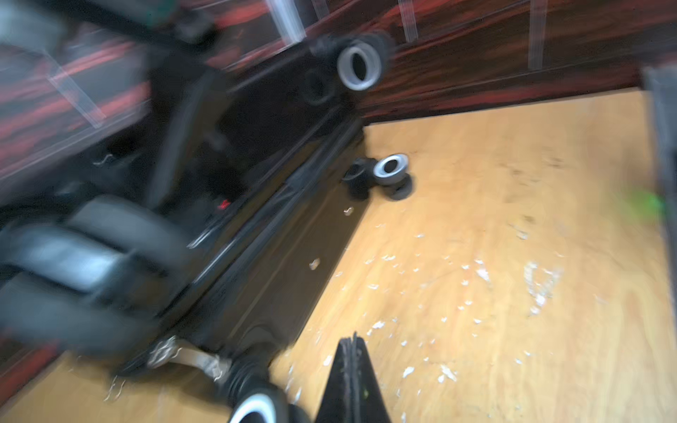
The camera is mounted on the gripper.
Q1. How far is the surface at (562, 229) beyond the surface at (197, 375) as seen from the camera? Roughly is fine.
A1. About 68 mm.

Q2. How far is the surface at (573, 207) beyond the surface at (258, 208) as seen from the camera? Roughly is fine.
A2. About 39 mm.

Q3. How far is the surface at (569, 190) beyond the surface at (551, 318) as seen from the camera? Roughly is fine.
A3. About 76 mm.

